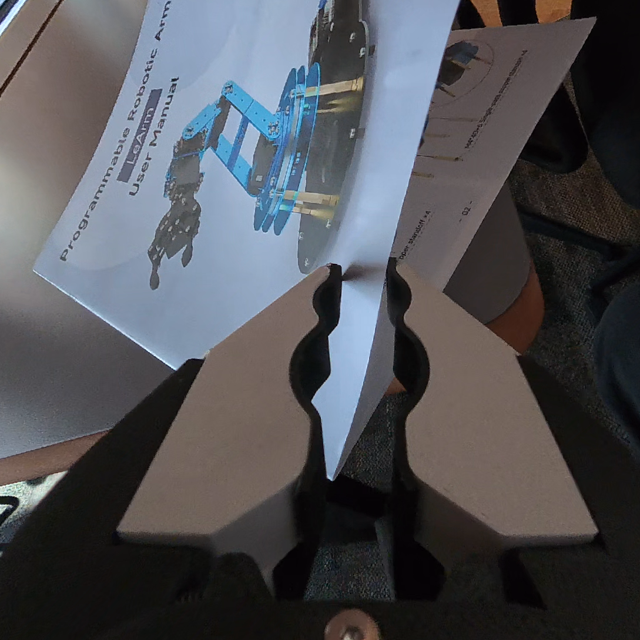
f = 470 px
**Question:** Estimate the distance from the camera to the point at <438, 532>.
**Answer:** roughly 6.9 cm

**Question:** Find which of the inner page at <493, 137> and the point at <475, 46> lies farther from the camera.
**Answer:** the point at <475, 46>

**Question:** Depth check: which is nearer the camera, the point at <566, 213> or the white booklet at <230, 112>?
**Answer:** the white booklet at <230, 112>

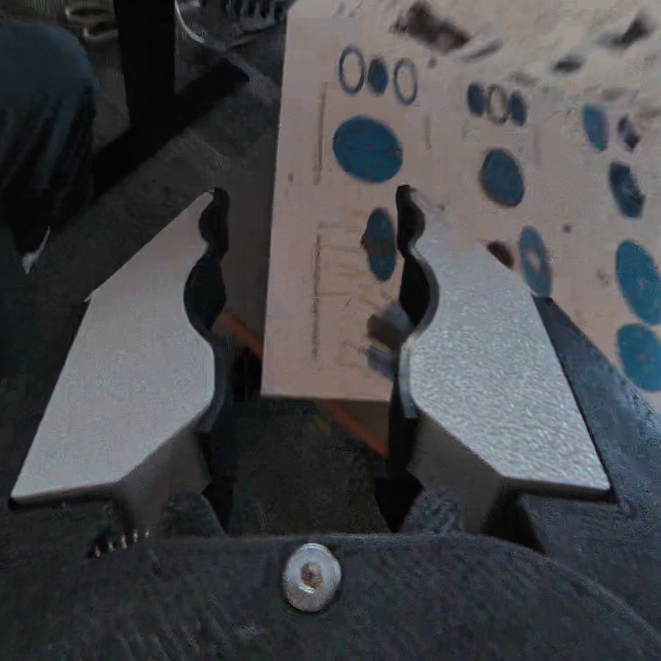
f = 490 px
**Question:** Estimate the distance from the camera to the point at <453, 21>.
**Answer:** roughly 23.6 cm

